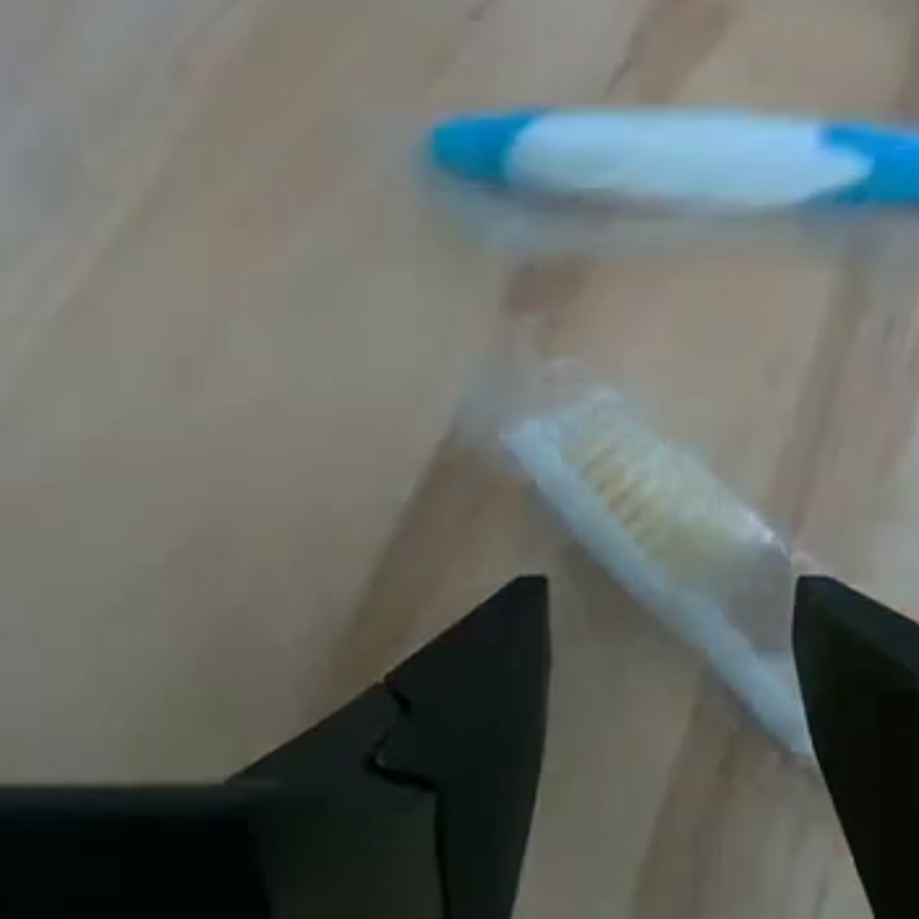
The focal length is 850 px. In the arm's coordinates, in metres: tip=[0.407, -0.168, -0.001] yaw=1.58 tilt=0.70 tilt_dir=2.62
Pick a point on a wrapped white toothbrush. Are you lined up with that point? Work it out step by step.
Wrapped white toothbrush: pixel (648, 513)
Spot straight below the gripper: (663, 605)
Error right in the image ≈ -0.002 m
Error up in the image ≈ 0.012 m
Image right, in the arm's axes = (cos(yaw), sin(yaw)) = (cos(1.58), sin(1.58)) = (-0.009, 1.000)
Image up, in the arm's axes = (-sin(yaw), cos(yaw)) = (-1.000, -0.009)
Move = error right × image right + error up × image up = -0.002 × (-0.009, 1.000) + 0.012 × (-1.000, -0.009) = (-0.012, -0.002) m
Target = tip + move = (0.407, -0.168) + (-0.012, -0.002) = (0.395, -0.170) m
Length of the move = √((-0.012)² + (-0.002)²) = 0.012 m
Lined up (within 0.02 m)? 0.012 < 0.02, so yes
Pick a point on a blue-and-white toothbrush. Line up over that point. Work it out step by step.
Blue-and-white toothbrush: pixel (870, 168)
Spot straight below the gripper: (663, 605)
Error right in the image ≈ 0.034 m
Error up in the image ≈ 0.068 m
Image right, in the arm's axes = (cos(yaw), sin(yaw)) = (cos(1.58), sin(1.58)) = (-0.009, 1.000)
Image up, in the arm's axes = (-sin(yaw), cos(yaw)) = (-1.000, -0.009)
Move = error right × image right + error up × image up = 0.034 × (-0.009, 1.000) + 0.068 × (-1.000, -0.009) = (-0.068, 0.033) m
Target = tip + move = (0.407, -0.168) + (-0.068, 0.033) = (0.339, -0.135) m
Length of the move = √((-0.068)² + 0.033²) = 0.076 m
Already lined up (within 0.02 m)? 0.076 ≥ 0.02, so no
